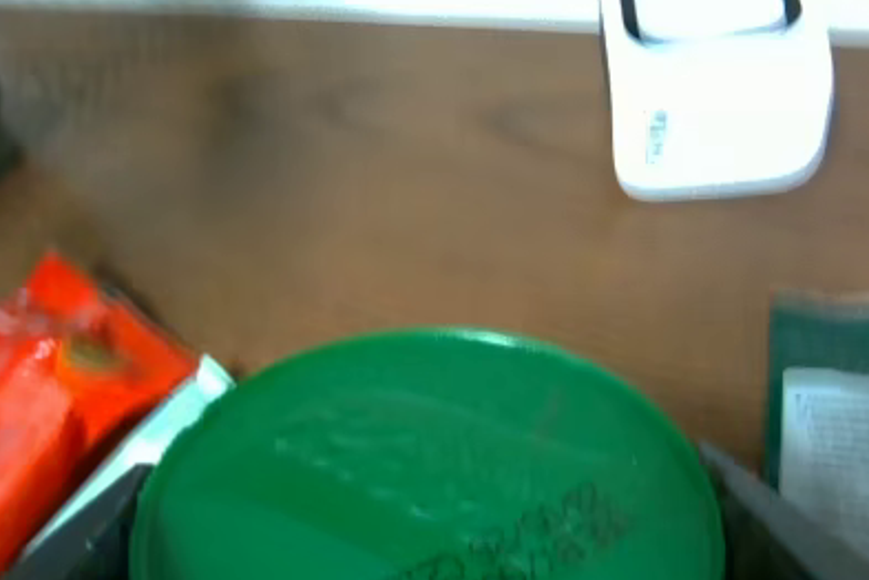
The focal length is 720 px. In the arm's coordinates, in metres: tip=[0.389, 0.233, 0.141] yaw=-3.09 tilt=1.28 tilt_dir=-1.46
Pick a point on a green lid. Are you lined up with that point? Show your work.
Green lid: pixel (432, 496)
Spot straight below the gripper: (407, 521)
Offset right in the image ≈ 0.006 m
Offset up in the image ≈ -0.005 m (measured in the arm's xy plane; from this camera angle, the point appears above the landing spot)
Image right, in the arm's axes = (cos(yaw), sin(yaw)) = (cos(-3.09), sin(-3.09)) = (-0.999, -0.052)
Image up, in the arm's axes = (-sin(yaw), cos(yaw)) = (0.052, -0.999)
Move = offset right × image right + offset up × image up = 0.006 × (-0.999, -0.052) + (-0.005) × (0.052, -0.999) = (-0.006, 0.005) m
New position = tip + move = (0.389, 0.233) + (-0.006, 0.005) = (0.383, 0.238) m
Length of the move = √((-0.006)² + 0.005²) = 0.008 m
Lined up (within 0.02 m)? 0.008 < 0.02, so yes
